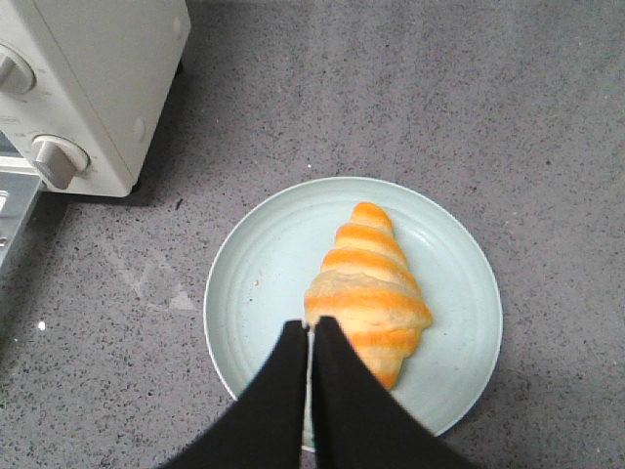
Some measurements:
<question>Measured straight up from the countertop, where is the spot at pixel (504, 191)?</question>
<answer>Its height is 0mm.</answer>
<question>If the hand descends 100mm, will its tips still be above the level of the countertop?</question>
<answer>Yes</answer>
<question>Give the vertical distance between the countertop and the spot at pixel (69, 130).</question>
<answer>It's 102mm up.</answer>
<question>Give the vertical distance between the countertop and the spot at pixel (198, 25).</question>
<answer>It's 0mm up.</answer>
